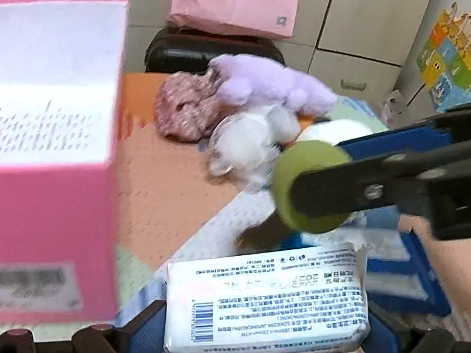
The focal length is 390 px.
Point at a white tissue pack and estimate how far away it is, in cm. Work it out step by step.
Pixel: (264, 307)
Opposite edges: (166, 314), (366, 296)
Span in pixels = √((366 - 166)² + (314 - 296)²) = 201 px
Real span ≈ 7.4 cm
Distance from the camera = focal length × real span / span in pixels = 390 × 7.4 / 201 = 14.4 cm
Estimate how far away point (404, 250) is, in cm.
27.2
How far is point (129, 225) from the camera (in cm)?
25.3
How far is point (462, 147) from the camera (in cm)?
9.6
